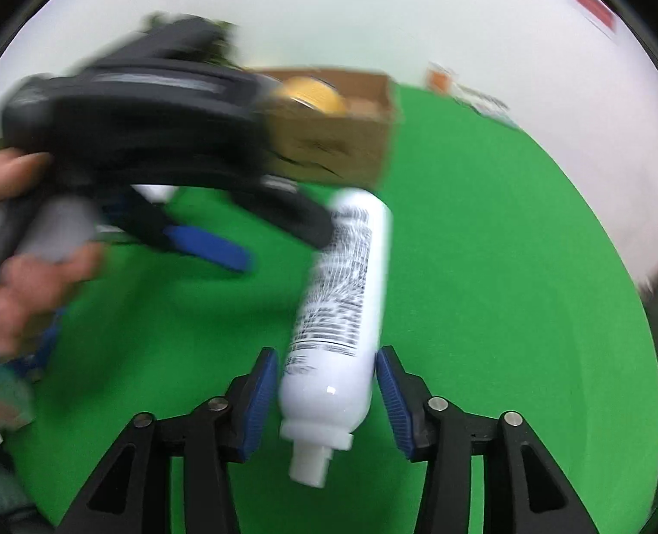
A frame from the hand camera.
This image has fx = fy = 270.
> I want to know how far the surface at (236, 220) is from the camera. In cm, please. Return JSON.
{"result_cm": 23.3}
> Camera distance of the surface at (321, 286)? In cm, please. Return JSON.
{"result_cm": 12.6}
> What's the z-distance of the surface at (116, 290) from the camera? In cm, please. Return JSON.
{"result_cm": 17.7}
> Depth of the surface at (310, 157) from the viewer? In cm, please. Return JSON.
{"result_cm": 24.9}
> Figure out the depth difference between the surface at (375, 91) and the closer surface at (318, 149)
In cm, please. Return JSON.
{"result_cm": 18.7}
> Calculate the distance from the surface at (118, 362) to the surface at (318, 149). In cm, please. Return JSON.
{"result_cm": 25.6}
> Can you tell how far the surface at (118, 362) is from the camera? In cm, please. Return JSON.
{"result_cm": 14.0}
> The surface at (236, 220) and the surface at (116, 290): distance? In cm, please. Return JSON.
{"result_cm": 13.2}
